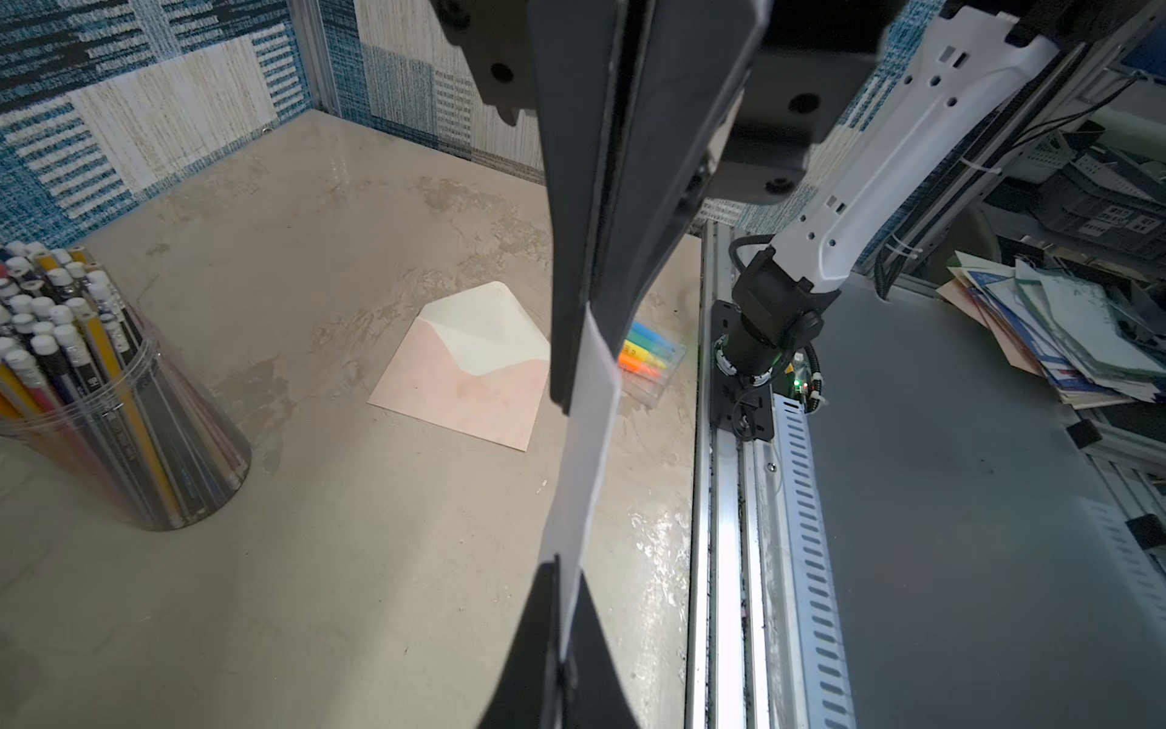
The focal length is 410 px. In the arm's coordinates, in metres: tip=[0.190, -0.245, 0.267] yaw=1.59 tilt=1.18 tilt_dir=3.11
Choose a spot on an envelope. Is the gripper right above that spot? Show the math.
Envelope: at (463, 378)
Where the gripper would land: (556, 588)
Gap right in the image ≈ -0.064 m
Gap up in the image ≈ 0.242 m
Image right, in the arm's axes = (cos(yaw), sin(yaw)) = (cos(1.59), sin(1.59)) = (-0.019, 1.000)
Image up, in the arm's axes = (-sin(yaw), cos(yaw)) = (-1.000, -0.019)
Move = gap right × image right + gap up × image up = -0.064 × (-0.019, 1.000) + 0.242 × (-1.000, -0.019) = (-0.241, -0.069) m
Target = tip + move = (0.190, -0.245) + (-0.241, -0.069) = (-0.051, -0.314) m
Distance to move = √((-0.241)² + (-0.069)²) = 0.251 m
Lined up (within 0.02 m)? 0.251 ≥ 0.02, so no
